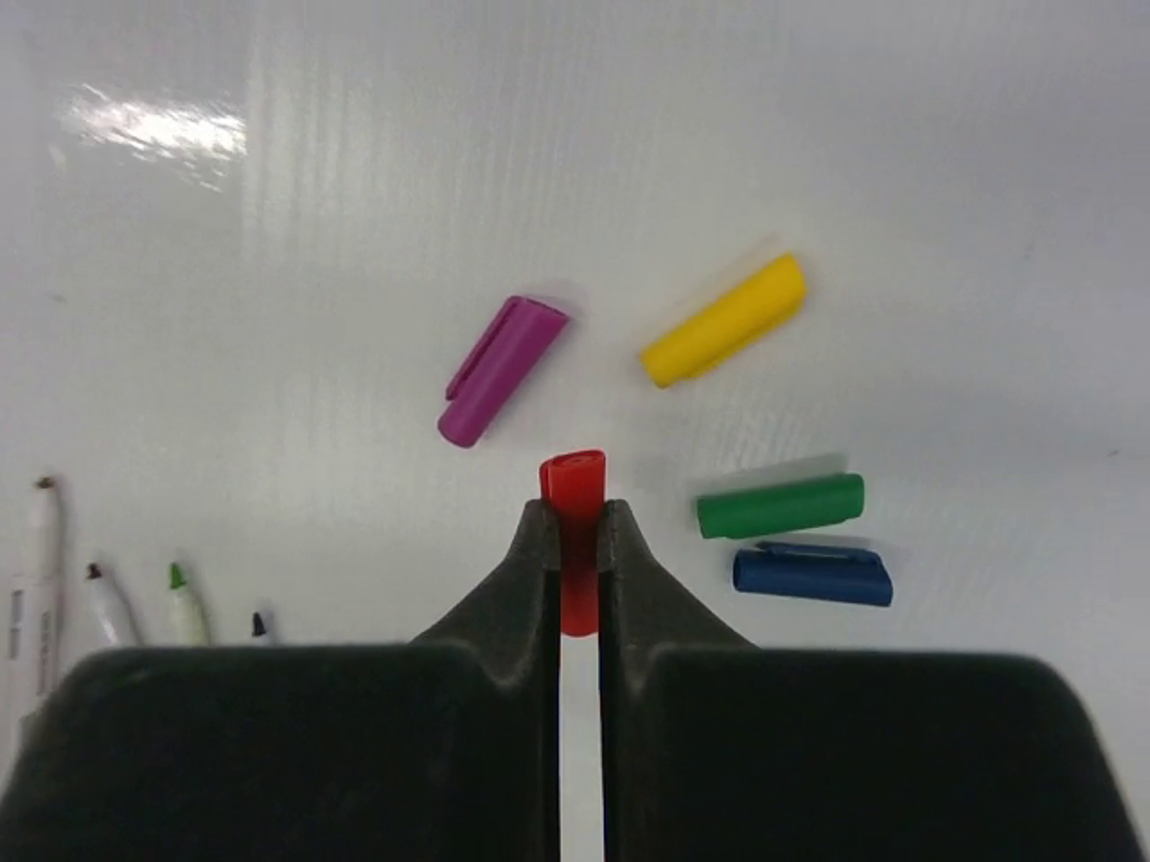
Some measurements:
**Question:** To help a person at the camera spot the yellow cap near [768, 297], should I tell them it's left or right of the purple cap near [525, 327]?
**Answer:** right

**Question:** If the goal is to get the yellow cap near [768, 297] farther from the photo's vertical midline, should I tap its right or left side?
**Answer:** left

